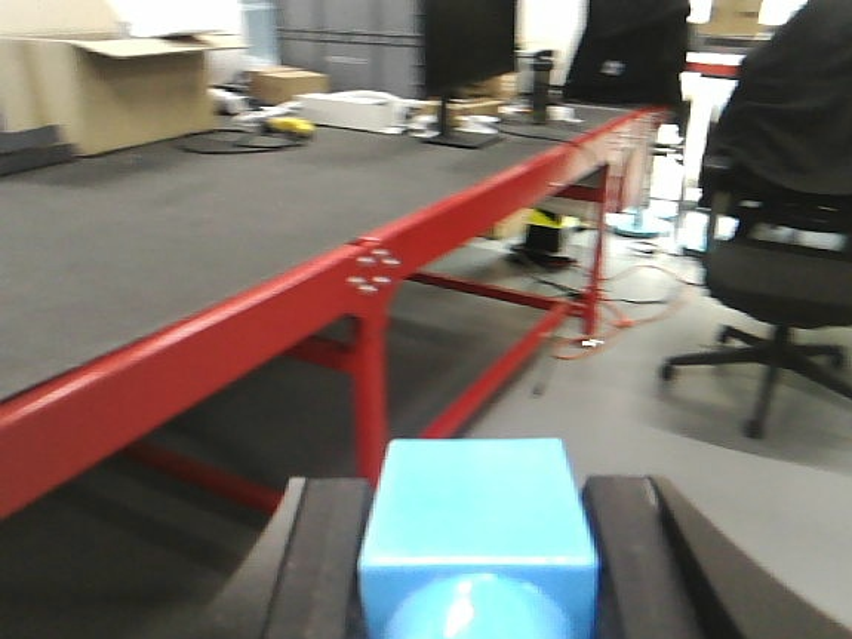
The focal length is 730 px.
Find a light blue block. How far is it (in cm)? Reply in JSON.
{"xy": [479, 541], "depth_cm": 9.2}
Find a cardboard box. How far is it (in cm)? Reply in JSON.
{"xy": [274, 85], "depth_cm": 224.0}
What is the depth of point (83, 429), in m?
0.730
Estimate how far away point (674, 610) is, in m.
0.088
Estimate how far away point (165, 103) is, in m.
1.649
